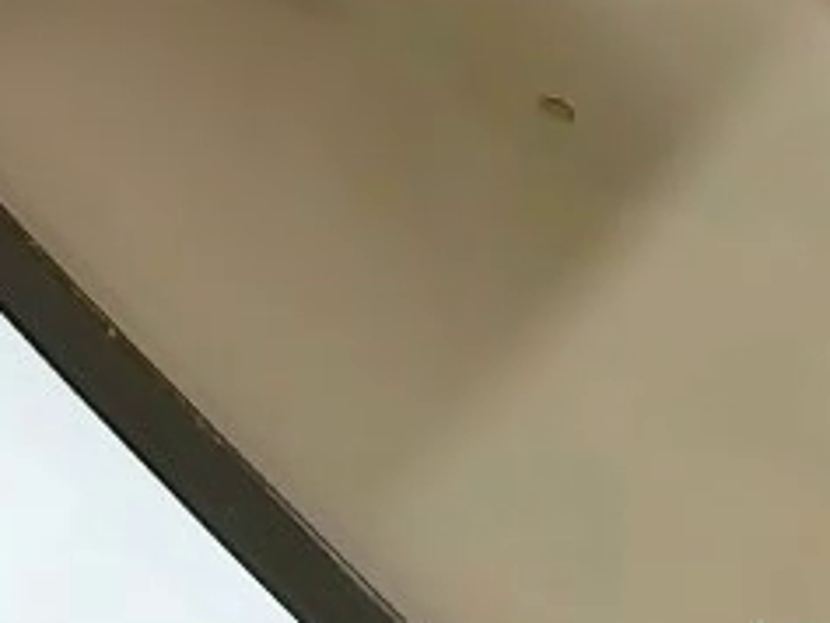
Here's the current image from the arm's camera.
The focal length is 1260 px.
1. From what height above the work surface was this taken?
41.7 centimeters
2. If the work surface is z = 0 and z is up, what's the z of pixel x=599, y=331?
0.0 centimeters
